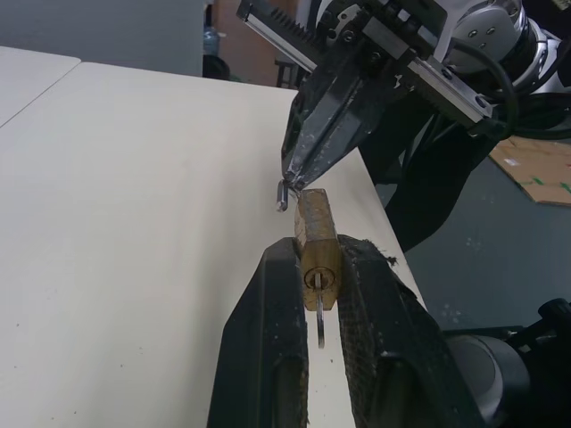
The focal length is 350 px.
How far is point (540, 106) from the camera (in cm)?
27.0
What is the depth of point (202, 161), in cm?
36.7
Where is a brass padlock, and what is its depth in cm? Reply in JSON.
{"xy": [316, 240], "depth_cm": 8.8}
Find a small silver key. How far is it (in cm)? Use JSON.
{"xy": [319, 312], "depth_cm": 9.1}
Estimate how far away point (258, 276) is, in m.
0.077
